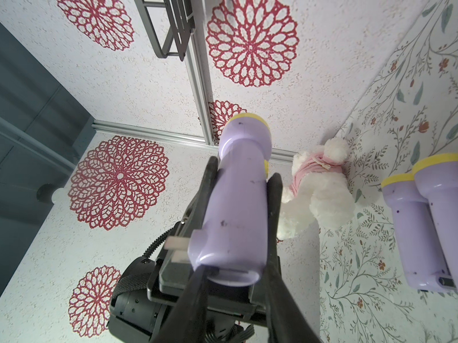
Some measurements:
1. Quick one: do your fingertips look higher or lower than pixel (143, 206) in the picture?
Lower.
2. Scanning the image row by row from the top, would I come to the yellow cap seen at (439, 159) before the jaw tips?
Yes.
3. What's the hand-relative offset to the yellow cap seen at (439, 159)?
206 mm to the right; 8 mm up; 117 mm forward.
